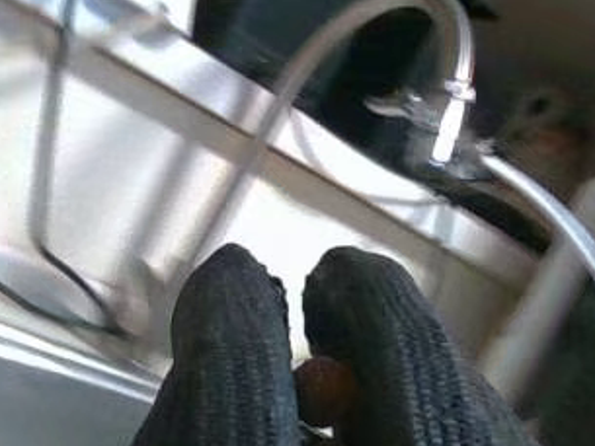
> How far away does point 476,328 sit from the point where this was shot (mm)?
801 mm
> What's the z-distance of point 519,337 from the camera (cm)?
71.8 cm
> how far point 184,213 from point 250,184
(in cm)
6.3 cm
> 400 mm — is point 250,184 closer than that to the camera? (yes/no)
no
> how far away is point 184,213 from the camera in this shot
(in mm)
646 mm
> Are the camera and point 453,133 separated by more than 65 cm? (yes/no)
no
